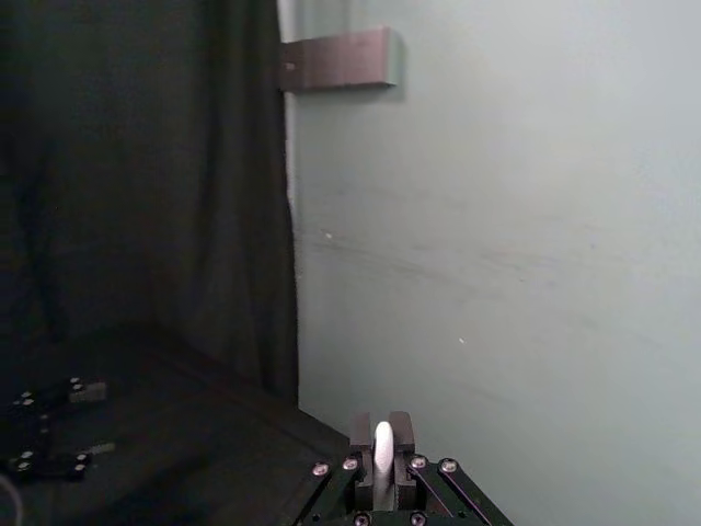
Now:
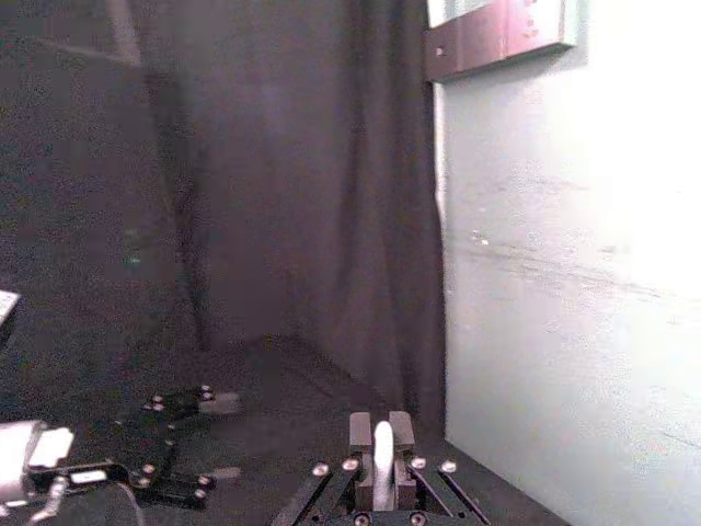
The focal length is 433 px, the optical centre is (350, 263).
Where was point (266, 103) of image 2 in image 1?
[120, 96]
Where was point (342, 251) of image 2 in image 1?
[200, 242]
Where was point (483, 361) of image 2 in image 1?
[328, 336]
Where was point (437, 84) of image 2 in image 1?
[288, 94]
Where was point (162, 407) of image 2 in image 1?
[32, 401]
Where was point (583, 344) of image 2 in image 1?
[401, 320]
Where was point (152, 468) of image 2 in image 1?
[30, 453]
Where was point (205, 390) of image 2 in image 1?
[74, 382]
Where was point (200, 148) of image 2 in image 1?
[46, 137]
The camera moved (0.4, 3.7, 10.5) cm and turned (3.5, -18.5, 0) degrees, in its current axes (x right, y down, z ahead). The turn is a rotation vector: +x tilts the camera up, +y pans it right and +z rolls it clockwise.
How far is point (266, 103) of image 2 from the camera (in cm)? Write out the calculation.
In image 1: (120, 96)
Lens distortion: small
Without the rotation = (120, 96) rotated by (-3.5, 18.5, 0) degrees = (280, 141)
Disparity in y = 141 - 103 = 38 px
Pixels from centre = 141 - 263 = -122 px
Depth = (focal length × move down - pixels from centre × move ahead) / disparity = (433 × 3.7 - (-122) × 10.5) / 38 = (1602.1 - (-1281)) / 38 = 2883.1 / 38 = 75.9 cm
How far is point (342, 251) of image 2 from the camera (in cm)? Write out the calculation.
In image 1: (200, 242)
Lens distortion: small
Without the rotation = (200, 242) rotated by (-3.5, 18.5, 0) degrees = (346, 269)
Disparity in y = 269 - 251 = 18 px
Pixels from centre = 269 - 263 = 6 px
Depth = (focal length × move down - pixels from centre × move ahead) / disparity = (433 × 3.7 - 6 × 10.5) / 18 = (1602.1 - 63) / 18 = 1539.1 / 18 = 85.5 cm
